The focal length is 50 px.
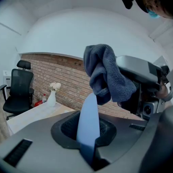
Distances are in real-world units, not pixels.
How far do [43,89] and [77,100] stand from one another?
74.1cm

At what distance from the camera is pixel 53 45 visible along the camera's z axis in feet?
2.05

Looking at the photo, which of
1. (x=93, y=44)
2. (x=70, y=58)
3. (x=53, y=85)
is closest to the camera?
(x=53, y=85)

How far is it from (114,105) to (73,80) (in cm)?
77.3

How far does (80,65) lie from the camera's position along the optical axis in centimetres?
76.5

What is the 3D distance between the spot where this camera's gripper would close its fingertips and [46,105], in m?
0.64

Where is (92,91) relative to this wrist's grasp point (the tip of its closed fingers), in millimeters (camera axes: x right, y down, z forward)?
(93, 27, 669)

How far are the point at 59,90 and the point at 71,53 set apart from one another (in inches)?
24.09

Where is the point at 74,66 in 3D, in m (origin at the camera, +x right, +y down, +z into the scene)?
(-0.189, -0.319, 0.772)

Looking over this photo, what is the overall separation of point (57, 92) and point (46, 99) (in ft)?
0.79

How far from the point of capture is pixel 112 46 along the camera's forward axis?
576 mm

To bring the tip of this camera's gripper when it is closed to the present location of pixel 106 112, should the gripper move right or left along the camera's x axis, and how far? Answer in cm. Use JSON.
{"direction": "right", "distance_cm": 34.5}

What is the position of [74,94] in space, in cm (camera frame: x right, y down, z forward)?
(-19.2, 12.3, 79.7)

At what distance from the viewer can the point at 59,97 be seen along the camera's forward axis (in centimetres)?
82.0

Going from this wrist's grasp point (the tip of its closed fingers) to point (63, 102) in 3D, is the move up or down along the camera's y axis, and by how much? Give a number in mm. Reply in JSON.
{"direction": "down", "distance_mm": 225}

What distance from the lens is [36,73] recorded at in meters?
0.83

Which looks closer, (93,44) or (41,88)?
(93,44)

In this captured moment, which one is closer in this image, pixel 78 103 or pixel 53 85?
pixel 53 85

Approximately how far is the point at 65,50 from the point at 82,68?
385 millimetres

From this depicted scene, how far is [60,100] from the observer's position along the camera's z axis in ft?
2.70

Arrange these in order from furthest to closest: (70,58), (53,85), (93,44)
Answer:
1. (70,58)
2. (93,44)
3. (53,85)

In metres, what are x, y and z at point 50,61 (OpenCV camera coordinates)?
(-0.690, -0.495, 0.792)

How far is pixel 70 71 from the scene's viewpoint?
78.0 cm

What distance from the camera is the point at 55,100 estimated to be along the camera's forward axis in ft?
1.79

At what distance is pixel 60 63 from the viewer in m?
0.78

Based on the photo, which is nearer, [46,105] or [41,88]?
[46,105]

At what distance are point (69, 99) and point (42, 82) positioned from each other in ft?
2.31
